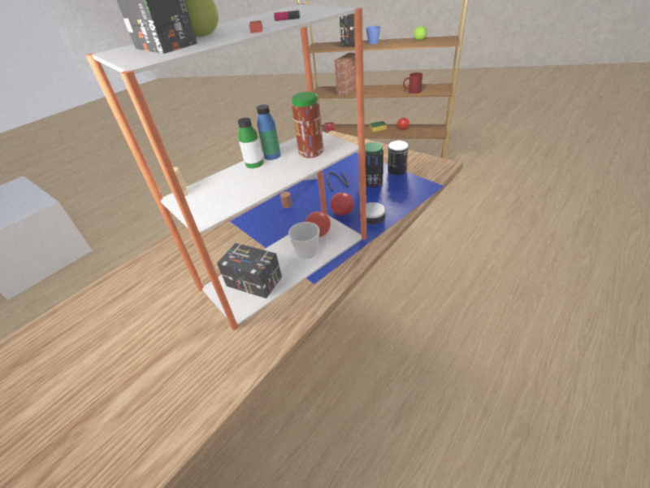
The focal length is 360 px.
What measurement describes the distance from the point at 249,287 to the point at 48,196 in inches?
68.56

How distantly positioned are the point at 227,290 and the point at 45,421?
1.544ft

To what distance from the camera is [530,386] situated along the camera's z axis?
1349mm

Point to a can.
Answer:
(397, 158)

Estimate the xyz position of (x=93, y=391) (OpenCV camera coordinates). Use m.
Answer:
(-0.524, 0.333, 0.815)

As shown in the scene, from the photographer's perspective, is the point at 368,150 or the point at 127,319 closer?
the point at 127,319

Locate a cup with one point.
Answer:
(305,234)

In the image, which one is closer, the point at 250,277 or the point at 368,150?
the point at 250,277

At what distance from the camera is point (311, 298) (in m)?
0.962

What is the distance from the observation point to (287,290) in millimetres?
988

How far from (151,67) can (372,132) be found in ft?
6.847

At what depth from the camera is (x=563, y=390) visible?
1.327 metres

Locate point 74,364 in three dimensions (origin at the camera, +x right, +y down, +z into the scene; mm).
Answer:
(-607, 292, 873)

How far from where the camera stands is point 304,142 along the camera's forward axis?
0.873m

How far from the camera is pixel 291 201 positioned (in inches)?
50.70

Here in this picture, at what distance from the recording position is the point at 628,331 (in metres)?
1.482

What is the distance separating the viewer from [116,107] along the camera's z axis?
67.9 cm

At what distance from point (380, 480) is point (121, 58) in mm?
1313

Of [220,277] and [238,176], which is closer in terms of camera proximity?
[238,176]

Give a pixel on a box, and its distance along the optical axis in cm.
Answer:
[250,270], 92.0 cm
